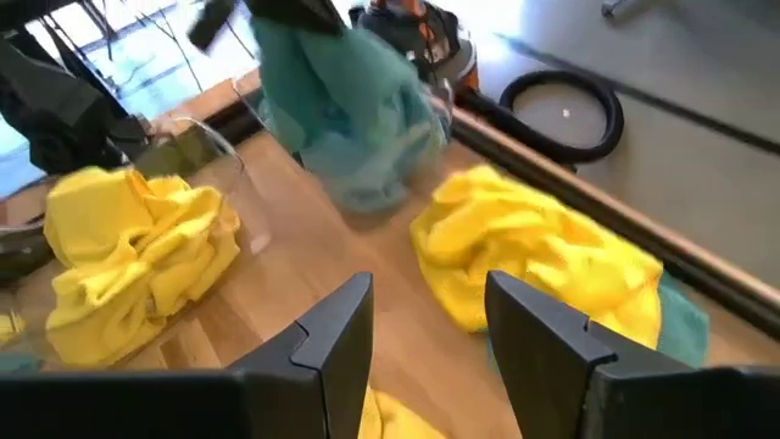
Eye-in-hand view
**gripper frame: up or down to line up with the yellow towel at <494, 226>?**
down

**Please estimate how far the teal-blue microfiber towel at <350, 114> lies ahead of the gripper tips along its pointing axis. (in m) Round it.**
0.29 m

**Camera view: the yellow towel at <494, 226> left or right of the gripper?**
right

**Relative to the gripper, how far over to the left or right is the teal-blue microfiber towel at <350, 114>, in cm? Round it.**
left 6 cm

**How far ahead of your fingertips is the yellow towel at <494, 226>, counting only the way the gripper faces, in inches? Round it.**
9 in

